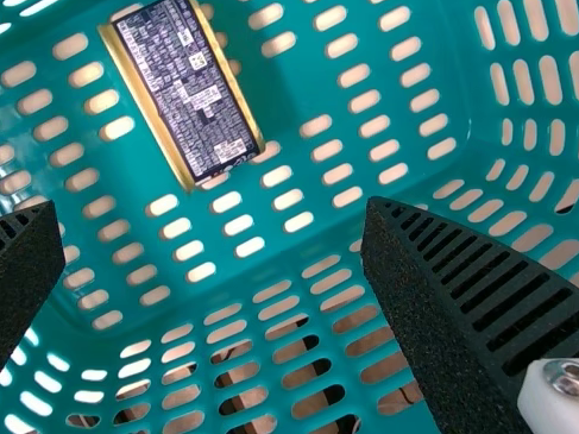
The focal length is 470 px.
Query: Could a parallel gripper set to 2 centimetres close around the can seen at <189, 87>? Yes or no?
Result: No.
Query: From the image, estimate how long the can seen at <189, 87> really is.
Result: Roughly 8.9 centimetres.
